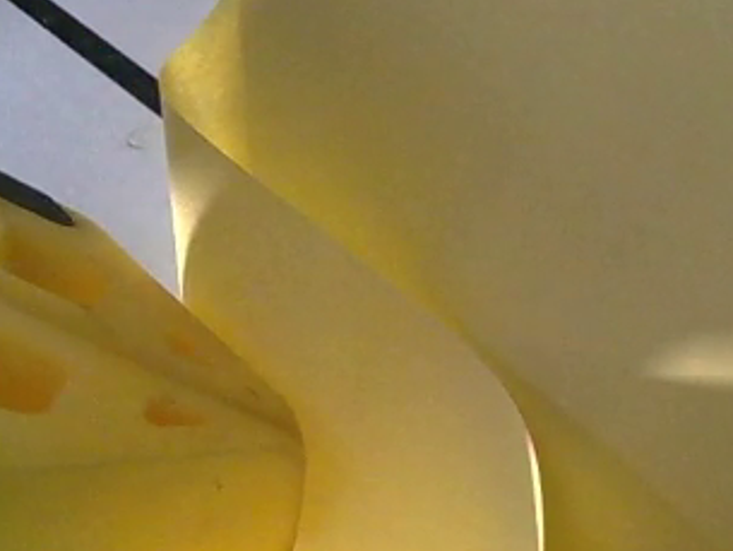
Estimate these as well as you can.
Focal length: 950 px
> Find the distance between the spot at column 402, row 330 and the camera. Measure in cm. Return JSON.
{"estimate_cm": 10.4}
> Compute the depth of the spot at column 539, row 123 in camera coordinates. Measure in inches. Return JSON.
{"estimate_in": 3.8}
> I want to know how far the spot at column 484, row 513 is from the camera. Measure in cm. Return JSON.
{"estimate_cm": 9.6}
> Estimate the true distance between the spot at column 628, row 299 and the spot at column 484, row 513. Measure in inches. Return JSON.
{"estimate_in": 1.0}
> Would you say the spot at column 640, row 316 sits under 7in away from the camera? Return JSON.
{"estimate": true}
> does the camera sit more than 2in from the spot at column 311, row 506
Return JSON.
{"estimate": true}
